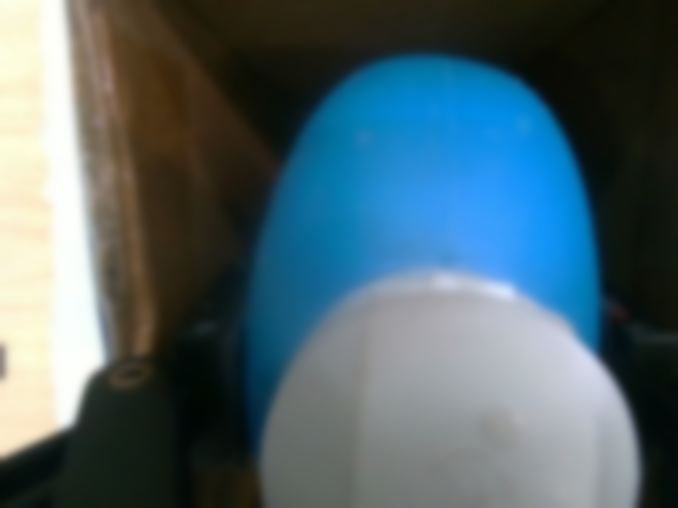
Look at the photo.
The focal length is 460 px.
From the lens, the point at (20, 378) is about 265 millimetres away.
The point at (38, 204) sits 252 millimetres from the camera.
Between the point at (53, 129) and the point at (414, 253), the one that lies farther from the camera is the point at (53, 129).
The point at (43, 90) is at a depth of 244 millimetres.
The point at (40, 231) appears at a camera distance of 253 millimetres.
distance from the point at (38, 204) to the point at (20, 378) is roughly 100 millimetres
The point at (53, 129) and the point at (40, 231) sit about 56 millimetres from each other.
